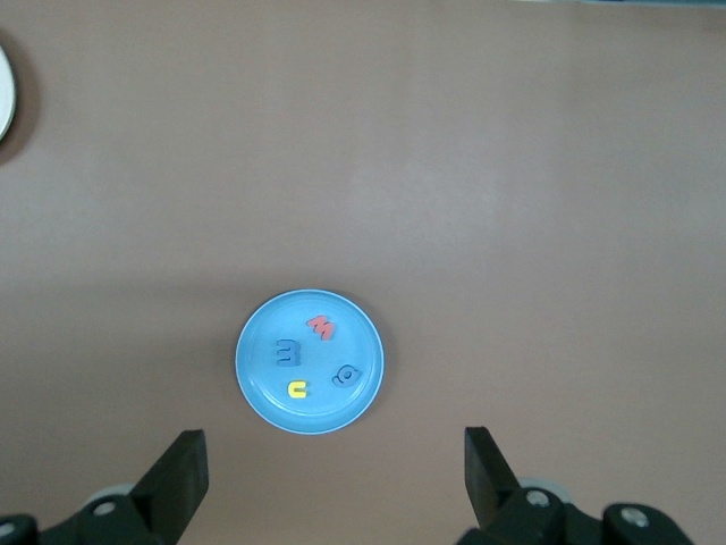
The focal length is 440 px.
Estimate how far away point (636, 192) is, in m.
0.595
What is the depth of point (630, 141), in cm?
58.9
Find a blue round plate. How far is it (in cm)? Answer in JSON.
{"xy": [309, 346], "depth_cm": 60.3}
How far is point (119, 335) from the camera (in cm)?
60.0
